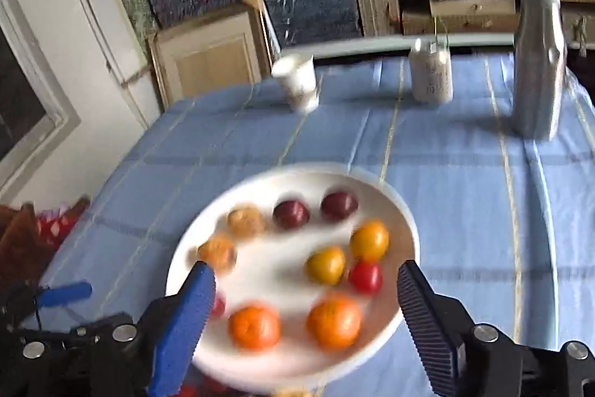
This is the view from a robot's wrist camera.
1. Need the closer of the white oval plate and the can located at (x=429, y=59) to the camera.
the white oval plate
2. Tell me how wide the paper cup is. Use m.
roughly 0.059 meters
3. What's the distance to the paper cup from the camera position? Use m.
roughly 0.536 meters
